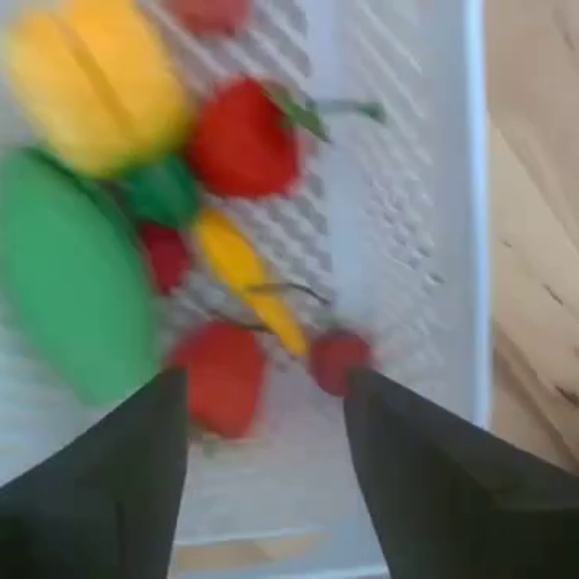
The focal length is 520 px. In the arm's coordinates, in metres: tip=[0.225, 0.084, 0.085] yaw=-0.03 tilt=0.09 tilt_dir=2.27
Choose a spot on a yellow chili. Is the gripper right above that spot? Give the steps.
Yellow chili: pixel (245, 275)
Going straight down, the gripper lands at: (266, 269)
Offset right in the picture ~ -0.008 m
Offset up in the picture ~ -0.001 m
Picture right, in the arm's axes = (cos(yaw), sin(yaw)) = (cos(-0.03), sin(-0.03)) = (1.000, -0.030)
Picture up, in the arm's axes = (-sin(yaw), cos(yaw)) = (0.030, 1.000)
Move = offset right * picture right + offset up * picture up = -0.008 * (1.000, -0.030) + (-0.001) * (0.030, 1.000) = (-0.008, -0.001) m
Goal = tip + move = (0.225, 0.084) + (-0.008, -0.001) = (0.217, 0.083) m
Distance to move = sqrt((-0.008)**2 + (-0.001)**2) = 0.008 m
Lined up (within 0.02 m)? 0.008 < 0.02, so yes
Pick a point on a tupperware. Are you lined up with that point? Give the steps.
Tupperware: pixel (420, 192)
Going straight down, the gripper lands at: (266, 269)
Offset right in the picture ~ 0.058 m
Offset up in the picture ~ 0.030 m
Picture right, in the arm's axes = (cos(yaw), sin(yaw)) = (cos(-0.03), sin(-0.03)) = (1.000, -0.030)
Picture up, in the arm's axes = (-sin(yaw), cos(yaw)) = (0.030, 1.000)
Move = offset right * picture right + offset up * picture up = 0.058 * (1.000, -0.030) + 0.030 * (0.030, 1.000) = (0.059, 0.028) m
Goal = tip + move = (0.225, 0.084) + (0.059, 0.028) = (0.284, 0.112) m
Distance to move = sqrt(0.059**2 + 0.028**2) = 0.065 m
Lined up (within 0.02 m)? 0.065 >= 0.02, so no
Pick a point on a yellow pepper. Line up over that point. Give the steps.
Yellow pepper: pixel (97, 81)
Going straight down, the gripper lands at: (266, 269)
Offset right in the picture ~ -0.051 m
Offset up in the picture ~ 0.065 m
Picture right, in the arm's axes = (cos(yaw), sin(yaw)) = (cos(-0.03), sin(-0.03)) = (1.000, -0.030)
Picture up, in the arm's axes = (-sin(yaw), cos(yaw)) = (0.030, 1.000)
Move = offset right * picture right + offset up * picture up = -0.051 * (1.000, -0.030) + 0.065 * (0.030, 1.000) = (-0.049, 0.067) m
Goal = tip + move = (0.225, 0.084) + (-0.049, 0.067) = (0.176, 0.151) m
Distance to move = sqrt((-0.049)**2 + 0.067**2) = 0.083 m
Lined up to begin with (within 0.02 m)? 0.083 >= 0.02, so no
